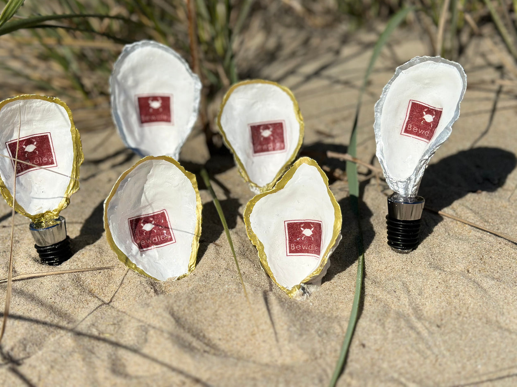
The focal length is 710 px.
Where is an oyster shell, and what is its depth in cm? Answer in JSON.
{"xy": [295, 226], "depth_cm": 43.7}
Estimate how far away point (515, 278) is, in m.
0.43
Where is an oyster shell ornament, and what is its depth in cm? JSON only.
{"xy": [413, 136], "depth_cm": 44.7}
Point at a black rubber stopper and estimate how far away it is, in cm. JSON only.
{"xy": [402, 233], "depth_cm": 43.9}
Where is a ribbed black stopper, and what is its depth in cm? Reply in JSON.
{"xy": [54, 252], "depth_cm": 44.7}
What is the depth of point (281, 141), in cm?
49.4
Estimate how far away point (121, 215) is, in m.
0.44
